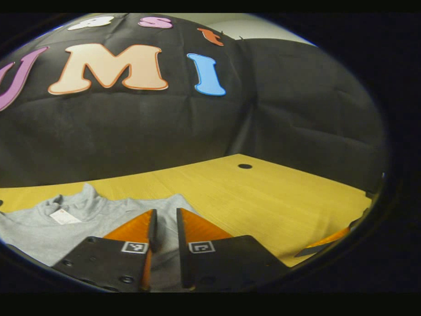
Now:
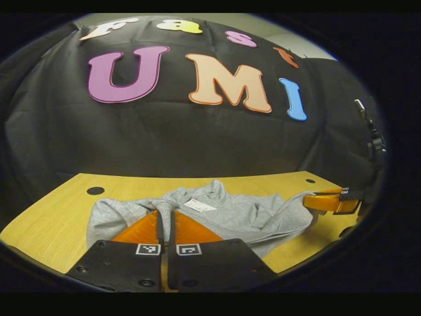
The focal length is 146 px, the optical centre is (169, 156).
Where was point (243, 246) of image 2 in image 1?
on the gripper
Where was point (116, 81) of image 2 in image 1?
[0, 90]
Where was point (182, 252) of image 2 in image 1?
on the gripper
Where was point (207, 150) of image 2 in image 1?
[81, 148]
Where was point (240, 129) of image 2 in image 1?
[119, 115]
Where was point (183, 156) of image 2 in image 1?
[59, 159]
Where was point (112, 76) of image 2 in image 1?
out of view
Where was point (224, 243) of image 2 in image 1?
on the gripper
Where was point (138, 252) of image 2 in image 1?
on the gripper
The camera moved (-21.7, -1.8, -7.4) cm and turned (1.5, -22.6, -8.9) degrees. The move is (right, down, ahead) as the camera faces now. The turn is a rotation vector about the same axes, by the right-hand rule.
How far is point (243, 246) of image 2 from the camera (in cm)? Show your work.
In image 1: it moves with the camera, so can't triangulate
Depth by eye ≈ 6.2 cm
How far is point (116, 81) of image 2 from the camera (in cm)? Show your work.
In image 1: (0, 90)
Lens distortion: too large to triangulate
Depth by eye ≈ 40.8 cm
